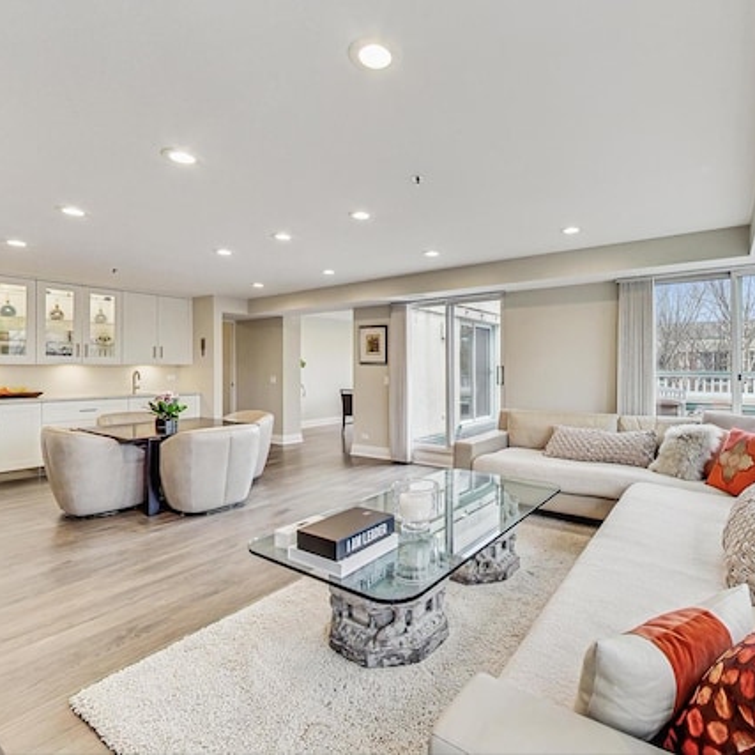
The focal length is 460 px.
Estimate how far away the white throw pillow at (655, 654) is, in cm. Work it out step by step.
Opposite edges: (743, 585), (612, 728)
Physical span ≈ 36.6 cm
Span in the image = √((743 - 612)² + (728 - 585)²) = 194 px
Depth = focal length × physical span / span in the image = 460 × 36.6 / 194 = 86.8 cm
